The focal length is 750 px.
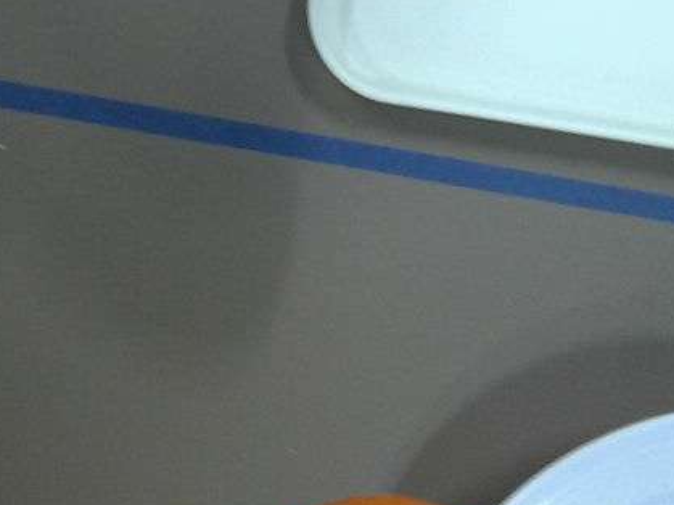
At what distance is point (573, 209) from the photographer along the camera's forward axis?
0.285m

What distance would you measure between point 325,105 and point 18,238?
4.89 inches

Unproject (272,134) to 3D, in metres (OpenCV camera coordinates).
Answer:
(-0.024, -0.044, 0.279)

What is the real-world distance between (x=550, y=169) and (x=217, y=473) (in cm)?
17.0

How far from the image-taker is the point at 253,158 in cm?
27.9

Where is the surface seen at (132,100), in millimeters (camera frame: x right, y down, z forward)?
(-76, -56, 277)

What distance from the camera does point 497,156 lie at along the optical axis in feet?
0.931

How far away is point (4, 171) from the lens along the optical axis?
0.275m

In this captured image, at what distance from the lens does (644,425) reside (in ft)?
0.819

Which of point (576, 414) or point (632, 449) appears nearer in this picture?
point (632, 449)

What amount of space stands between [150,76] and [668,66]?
7.59 inches

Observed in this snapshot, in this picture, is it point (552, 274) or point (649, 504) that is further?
point (552, 274)

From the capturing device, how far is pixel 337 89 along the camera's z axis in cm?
28.0

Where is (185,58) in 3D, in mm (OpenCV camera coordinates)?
(-56, -72, 277)

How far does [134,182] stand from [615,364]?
0.637 ft

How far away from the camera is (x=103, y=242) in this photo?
0.910 feet

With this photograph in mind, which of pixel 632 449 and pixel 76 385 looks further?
pixel 76 385

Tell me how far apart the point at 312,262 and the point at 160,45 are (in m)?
0.098

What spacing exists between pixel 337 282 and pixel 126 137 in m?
0.095

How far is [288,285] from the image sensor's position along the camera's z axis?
28.1cm

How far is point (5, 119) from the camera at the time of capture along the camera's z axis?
275 millimetres
